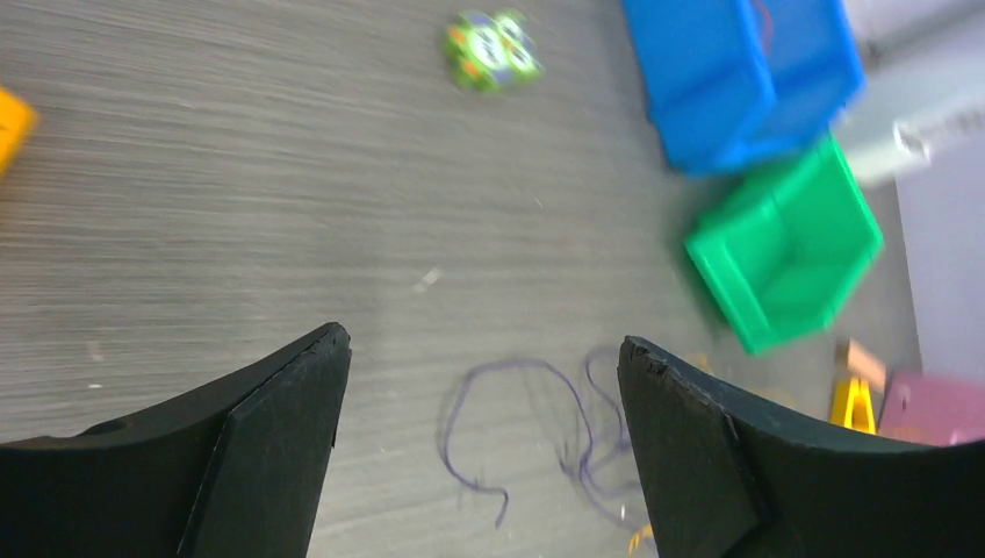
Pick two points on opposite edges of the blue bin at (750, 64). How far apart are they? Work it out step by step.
Real size ≈ 17.8 cm
Edges: (648, 92), (854, 44)
Apparent size = √((854 − 648)² + (92 − 44)²) = 212 px
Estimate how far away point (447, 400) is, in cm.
34.1
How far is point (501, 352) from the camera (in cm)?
36.4
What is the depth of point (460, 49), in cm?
36.0
